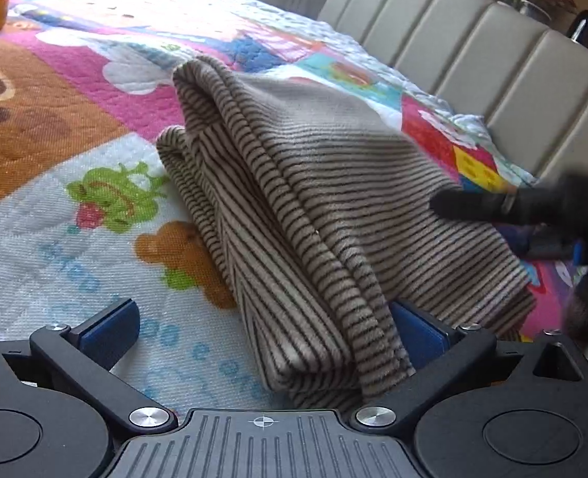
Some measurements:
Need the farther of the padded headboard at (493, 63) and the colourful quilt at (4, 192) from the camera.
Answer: the padded headboard
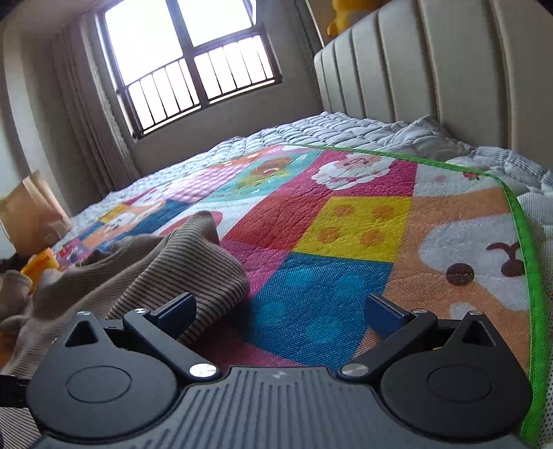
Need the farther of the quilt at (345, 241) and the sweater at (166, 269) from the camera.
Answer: the quilt
